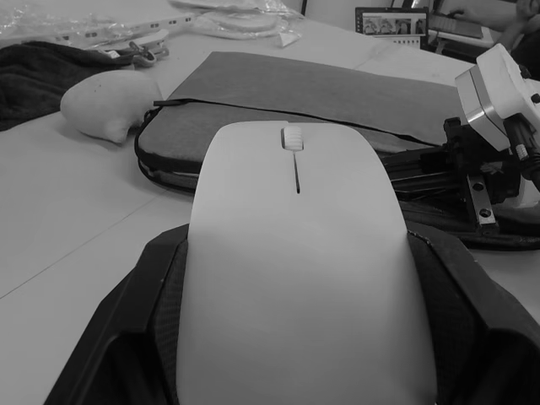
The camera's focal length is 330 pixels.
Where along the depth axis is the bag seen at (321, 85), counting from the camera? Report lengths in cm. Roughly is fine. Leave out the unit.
40
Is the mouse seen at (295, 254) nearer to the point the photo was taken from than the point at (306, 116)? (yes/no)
Yes
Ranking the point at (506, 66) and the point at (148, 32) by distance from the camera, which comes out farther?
point at (148, 32)
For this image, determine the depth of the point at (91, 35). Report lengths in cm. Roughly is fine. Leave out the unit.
47
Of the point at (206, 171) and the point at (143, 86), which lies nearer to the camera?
point at (206, 171)
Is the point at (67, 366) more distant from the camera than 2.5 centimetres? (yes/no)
Yes
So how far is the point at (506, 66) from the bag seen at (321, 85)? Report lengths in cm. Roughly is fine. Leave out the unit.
25
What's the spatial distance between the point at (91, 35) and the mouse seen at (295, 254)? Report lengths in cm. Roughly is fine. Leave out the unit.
54
